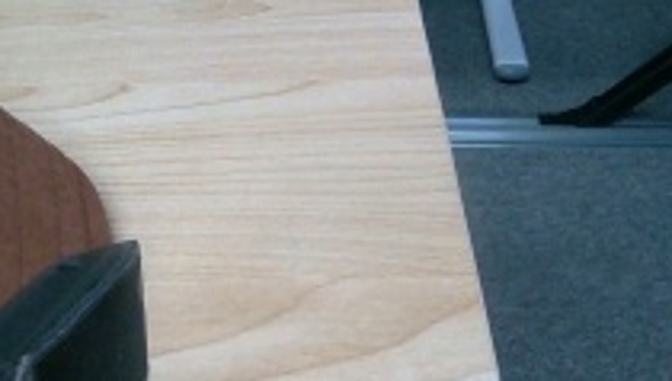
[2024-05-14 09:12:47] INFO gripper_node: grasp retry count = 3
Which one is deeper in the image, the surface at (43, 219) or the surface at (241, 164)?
The surface at (241, 164) is the more distant one.
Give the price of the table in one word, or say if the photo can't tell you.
Unknown
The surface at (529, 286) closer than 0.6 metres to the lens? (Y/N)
N.
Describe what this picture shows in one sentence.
A light wood-grain tabletop fills most of the view, with a rounded brown wood-grain object and a dark gripper-like part at the lower left, and grey carpet with metal and black supports at the right.
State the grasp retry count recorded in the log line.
The grasp retry count is 3.
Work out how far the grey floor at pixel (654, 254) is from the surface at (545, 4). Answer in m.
Roughly 0.89 metres.
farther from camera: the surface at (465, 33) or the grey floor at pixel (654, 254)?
It's the surface at (465, 33).
